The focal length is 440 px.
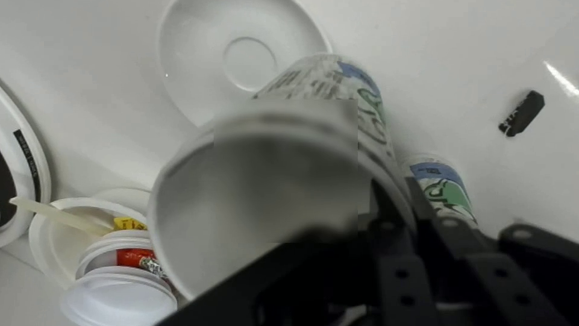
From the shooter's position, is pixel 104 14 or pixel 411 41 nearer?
pixel 411 41

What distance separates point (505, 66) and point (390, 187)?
0.173 metres

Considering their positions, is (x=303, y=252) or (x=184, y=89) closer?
(x=303, y=252)

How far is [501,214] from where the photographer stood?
1.048ft

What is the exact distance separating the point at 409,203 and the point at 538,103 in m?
0.178

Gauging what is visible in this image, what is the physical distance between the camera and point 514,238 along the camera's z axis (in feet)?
0.380

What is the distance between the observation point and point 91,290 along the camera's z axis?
37.6 cm

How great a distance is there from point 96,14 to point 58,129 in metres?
0.115

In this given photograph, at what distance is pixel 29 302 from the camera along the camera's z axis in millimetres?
535

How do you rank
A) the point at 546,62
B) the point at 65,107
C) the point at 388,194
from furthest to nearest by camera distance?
the point at 65,107
the point at 546,62
the point at 388,194

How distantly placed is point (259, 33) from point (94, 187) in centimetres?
22.1

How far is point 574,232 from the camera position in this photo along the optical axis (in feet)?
1.024

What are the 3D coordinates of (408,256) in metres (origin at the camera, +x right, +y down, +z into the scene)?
(0.028, 0.022, 0.104)

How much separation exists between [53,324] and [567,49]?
595 millimetres

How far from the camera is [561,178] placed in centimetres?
29.3

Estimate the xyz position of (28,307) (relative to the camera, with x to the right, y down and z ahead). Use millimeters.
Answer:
(-304, 168, 542)

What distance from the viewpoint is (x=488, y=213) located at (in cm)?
32.2

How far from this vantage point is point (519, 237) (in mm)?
116

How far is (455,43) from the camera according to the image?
0.262m

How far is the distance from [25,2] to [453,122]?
30.9cm

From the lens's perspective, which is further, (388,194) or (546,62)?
(546,62)

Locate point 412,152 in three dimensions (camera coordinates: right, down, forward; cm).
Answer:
(8.8, -0.8, 30.9)

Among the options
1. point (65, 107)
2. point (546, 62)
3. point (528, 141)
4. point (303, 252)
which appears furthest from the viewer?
point (65, 107)
